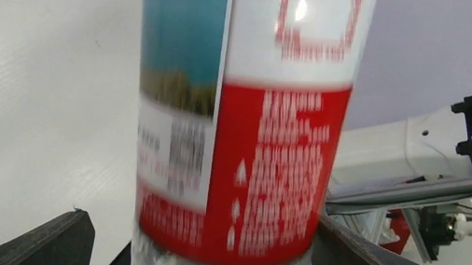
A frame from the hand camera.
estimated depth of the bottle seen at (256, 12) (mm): 88
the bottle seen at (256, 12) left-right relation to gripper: right
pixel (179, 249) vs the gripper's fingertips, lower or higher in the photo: lower
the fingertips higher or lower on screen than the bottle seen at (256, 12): lower
